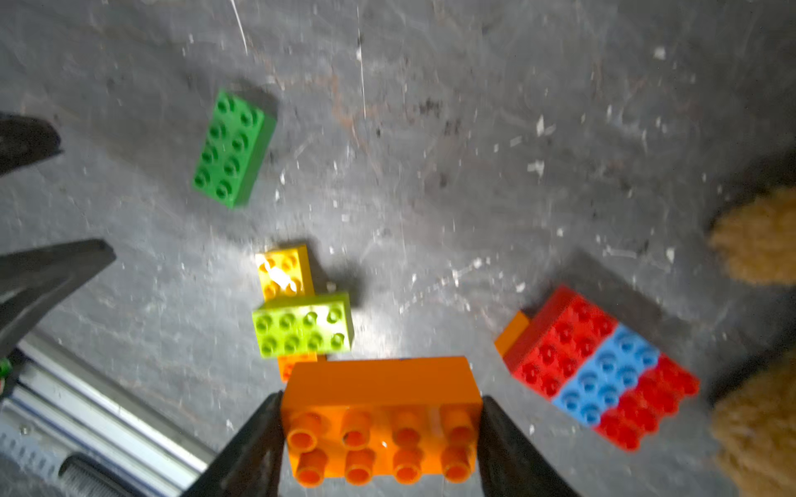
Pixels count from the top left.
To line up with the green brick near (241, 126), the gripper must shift left.
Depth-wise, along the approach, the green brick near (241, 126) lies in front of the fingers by 13.0 cm.
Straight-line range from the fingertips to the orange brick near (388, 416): 1.1 cm.
